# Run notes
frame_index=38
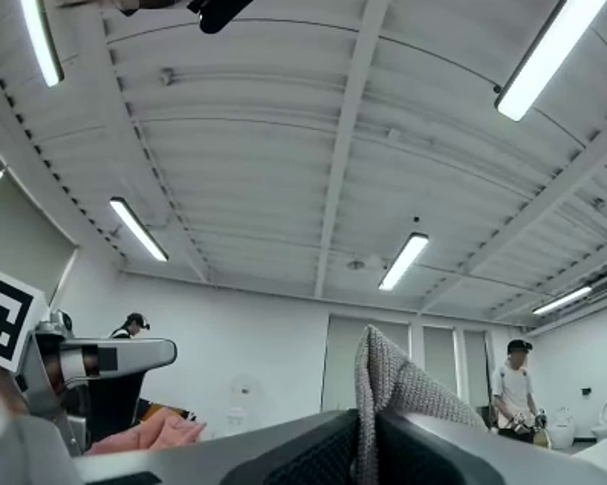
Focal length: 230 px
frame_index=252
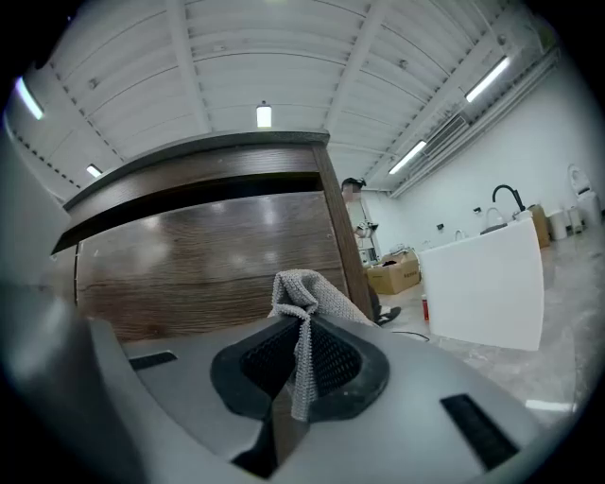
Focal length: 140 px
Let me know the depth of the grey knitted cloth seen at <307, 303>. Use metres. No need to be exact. Roughly 0.1 metres
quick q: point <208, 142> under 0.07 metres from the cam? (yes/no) No
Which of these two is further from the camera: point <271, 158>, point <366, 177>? Point <366, 177>
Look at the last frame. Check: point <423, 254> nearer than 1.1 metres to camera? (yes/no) Yes
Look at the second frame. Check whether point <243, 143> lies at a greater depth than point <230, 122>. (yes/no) No
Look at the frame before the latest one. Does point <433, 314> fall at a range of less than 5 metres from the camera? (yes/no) Yes
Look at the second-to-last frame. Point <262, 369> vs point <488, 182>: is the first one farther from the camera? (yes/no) Yes
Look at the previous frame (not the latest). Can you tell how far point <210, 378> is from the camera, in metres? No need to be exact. Roughly 3.1 metres
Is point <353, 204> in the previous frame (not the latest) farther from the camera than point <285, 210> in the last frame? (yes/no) Yes
